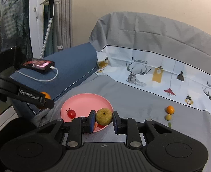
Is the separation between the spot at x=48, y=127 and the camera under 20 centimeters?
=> Yes
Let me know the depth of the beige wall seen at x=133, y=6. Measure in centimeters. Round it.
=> 64
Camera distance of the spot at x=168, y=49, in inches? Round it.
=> 22
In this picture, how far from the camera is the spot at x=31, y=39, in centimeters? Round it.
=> 84
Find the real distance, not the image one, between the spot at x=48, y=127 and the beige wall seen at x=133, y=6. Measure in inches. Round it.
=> 36
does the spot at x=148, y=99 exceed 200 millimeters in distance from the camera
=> Yes
